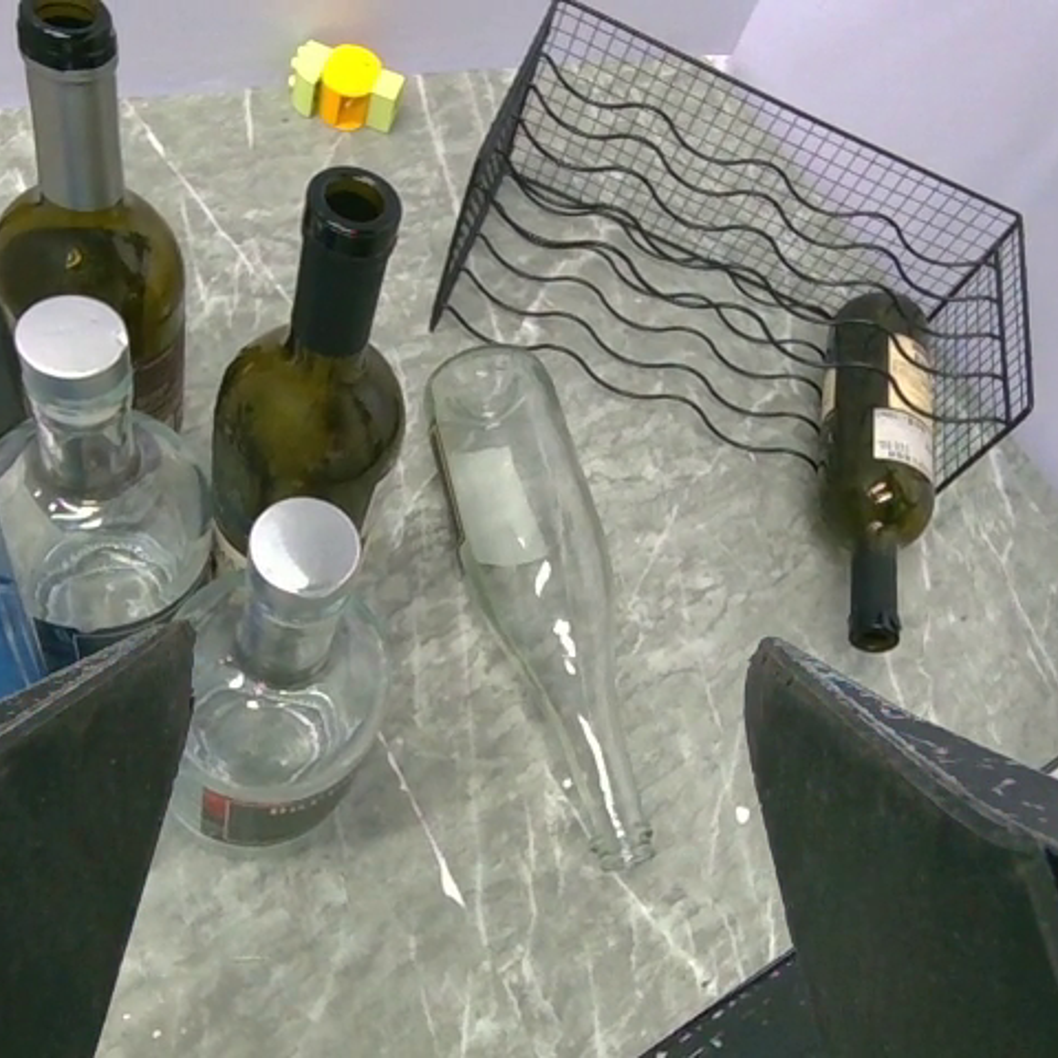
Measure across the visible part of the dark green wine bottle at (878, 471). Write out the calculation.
Physical size: about 6.7 cm
Opposite edges: (825, 471), (933, 471)
Size in pixels = 933 - 825 = 108 px
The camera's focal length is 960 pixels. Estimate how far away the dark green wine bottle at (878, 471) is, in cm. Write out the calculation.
Distance = focal length * physical size / size in pixels = 960 * 6.7 / 108 = 59.6 cm
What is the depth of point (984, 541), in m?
0.724
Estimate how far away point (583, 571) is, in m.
0.598
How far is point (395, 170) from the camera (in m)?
0.734
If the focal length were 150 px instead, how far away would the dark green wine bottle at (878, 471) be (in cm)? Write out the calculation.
Distance = focal length * physical size / size in pixels = 150 * 6.7 / 108 = 9.3 cm
